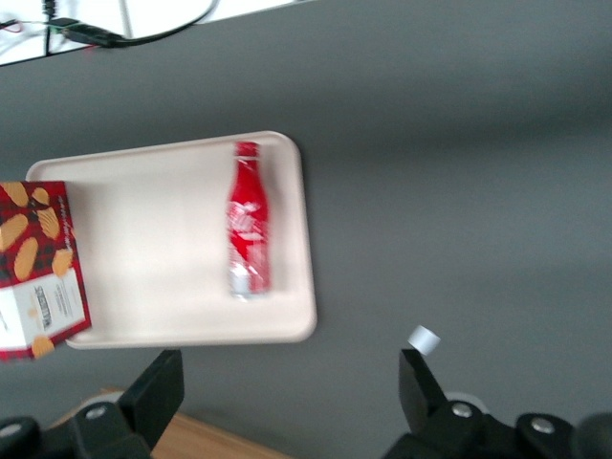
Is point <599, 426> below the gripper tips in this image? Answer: Yes.
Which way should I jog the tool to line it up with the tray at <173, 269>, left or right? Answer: It's left for the tray at <173, 269>.
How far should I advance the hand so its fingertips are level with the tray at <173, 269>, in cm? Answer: Approximately 33.8 cm.
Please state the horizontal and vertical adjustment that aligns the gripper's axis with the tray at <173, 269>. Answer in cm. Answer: The gripper should go 17.7 cm to the left and 4.3 cm down.
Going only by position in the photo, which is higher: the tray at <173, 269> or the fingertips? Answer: In the photo, the tray at <173, 269> appears higher than the fingertips.
